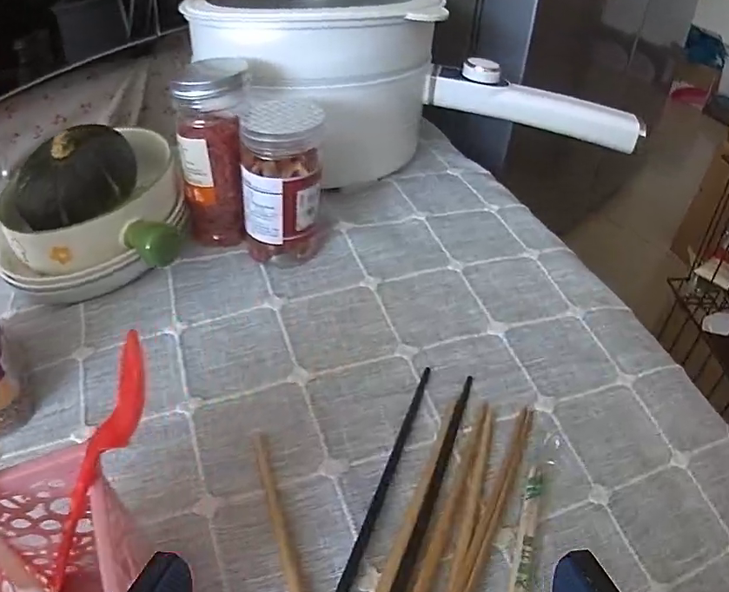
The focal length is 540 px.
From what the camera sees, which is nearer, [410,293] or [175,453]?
[175,453]

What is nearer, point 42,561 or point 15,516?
point 15,516

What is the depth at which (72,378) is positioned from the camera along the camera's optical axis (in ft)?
1.067

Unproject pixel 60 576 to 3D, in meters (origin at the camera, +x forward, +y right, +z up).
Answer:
(0.211, -0.158, -0.133)

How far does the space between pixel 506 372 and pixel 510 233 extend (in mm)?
166

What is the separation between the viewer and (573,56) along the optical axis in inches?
25.17

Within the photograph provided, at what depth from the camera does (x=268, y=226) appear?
1.282ft

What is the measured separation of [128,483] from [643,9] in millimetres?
1007

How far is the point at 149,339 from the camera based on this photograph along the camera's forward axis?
0.356m

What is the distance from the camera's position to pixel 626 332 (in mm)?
384

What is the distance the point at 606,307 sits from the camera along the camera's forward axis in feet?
1.326

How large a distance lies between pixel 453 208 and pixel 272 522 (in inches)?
13.08

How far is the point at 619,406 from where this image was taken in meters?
0.329

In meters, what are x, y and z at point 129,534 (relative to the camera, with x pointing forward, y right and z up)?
(0.196, -0.103, -0.097)

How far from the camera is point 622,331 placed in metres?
0.385

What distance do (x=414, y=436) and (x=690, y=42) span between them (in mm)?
2574

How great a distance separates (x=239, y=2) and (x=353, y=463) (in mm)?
394

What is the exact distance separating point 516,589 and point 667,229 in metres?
1.220

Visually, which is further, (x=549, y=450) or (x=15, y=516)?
(x=549, y=450)

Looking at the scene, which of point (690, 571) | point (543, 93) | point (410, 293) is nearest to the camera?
point (690, 571)

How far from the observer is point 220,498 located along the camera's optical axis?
27.1 cm

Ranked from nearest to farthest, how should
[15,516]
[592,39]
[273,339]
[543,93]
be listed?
[15,516] < [273,339] < [543,93] < [592,39]

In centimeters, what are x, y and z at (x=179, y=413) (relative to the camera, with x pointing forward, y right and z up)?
(31.1, -11.5, -6.9)
